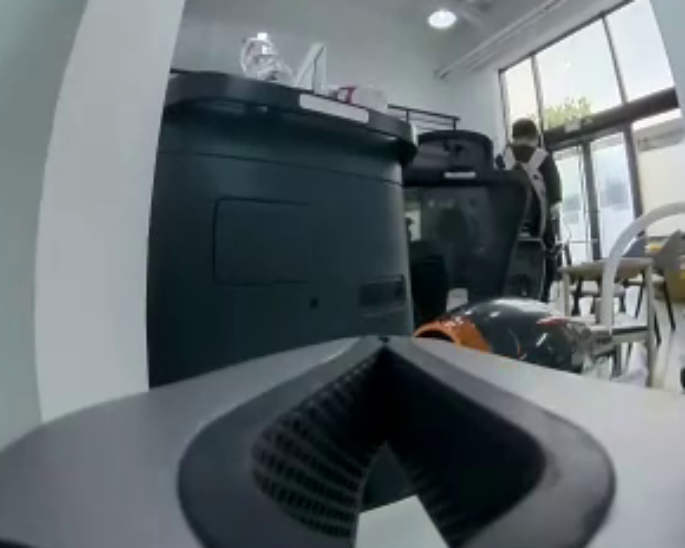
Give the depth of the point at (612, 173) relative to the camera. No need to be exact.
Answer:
Close to 4.7 m.
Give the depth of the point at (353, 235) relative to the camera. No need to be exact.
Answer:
Approximately 0.6 m.
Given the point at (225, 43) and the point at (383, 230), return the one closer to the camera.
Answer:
Should be the point at (383, 230).
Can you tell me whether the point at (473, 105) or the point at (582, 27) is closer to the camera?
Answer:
I'd say the point at (582, 27).
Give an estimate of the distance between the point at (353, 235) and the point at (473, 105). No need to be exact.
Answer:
About 7.7 m, straight-line.
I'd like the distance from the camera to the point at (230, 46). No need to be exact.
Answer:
The camera is 5.5 m from the point at (230, 46).
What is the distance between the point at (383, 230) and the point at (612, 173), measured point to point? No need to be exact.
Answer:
Approximately 6.1 m.
